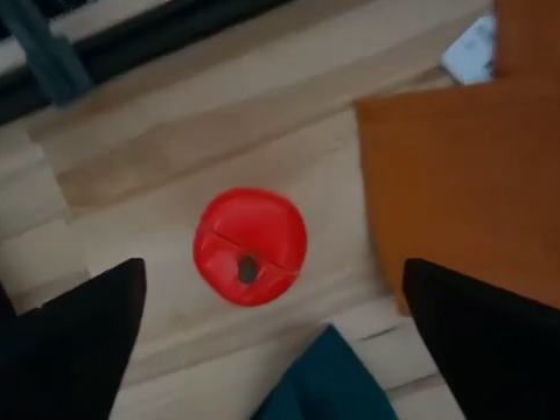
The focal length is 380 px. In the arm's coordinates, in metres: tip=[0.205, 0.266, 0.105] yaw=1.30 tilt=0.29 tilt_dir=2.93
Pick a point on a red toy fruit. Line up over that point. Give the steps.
Red toy fruit: at (252, 238)
Spot straight below the gripper: (268, 247)
Error right in the picture ≈ -0.006 m
Error up in the picture ≈ 0.004 m
Picture right, in the arm's axes = (cos(yaw), sin(yaw)) = (cos(1.30), sin(1.30)) = (0.267, 0.964)
Picture up, in the arm's axes = (-sin(yaw), cos(yaw)) = (-0.964, 0.267)
Move = error right · picture right + error up · picture up = -0.006 · (0.267, 0.964) + 0.004 · (-0.964, 0.267) = (-0.005, -0.005) m
Goal = tip + move = (0.205, 0.266) + (-0.005, -0.005) = (0.200, 0.261) m
Length of the move = √((-0.005)² + (-0.005)²) = 0.007 m
Already lined up (within 0.02 m)? 0.007 < 0.02, so yes
